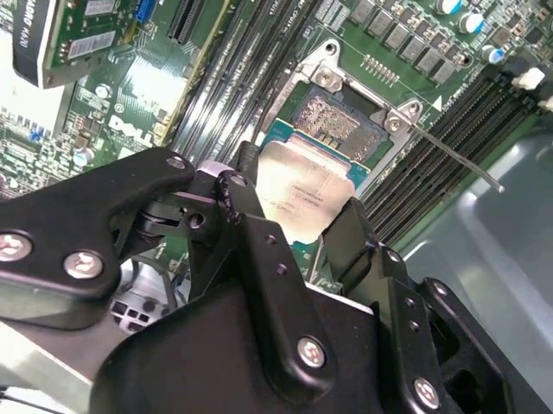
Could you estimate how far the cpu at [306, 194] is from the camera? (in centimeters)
Roughly 14.5 centimeters
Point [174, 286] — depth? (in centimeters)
Roughly 24.0 centimeters
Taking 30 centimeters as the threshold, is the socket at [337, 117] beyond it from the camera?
No
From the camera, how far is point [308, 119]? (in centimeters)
Roughly 18.9 centimeters
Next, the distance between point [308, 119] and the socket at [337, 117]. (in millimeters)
Roughly 16 millimeters
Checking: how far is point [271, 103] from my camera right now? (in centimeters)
Roughly 18.8 centimeters
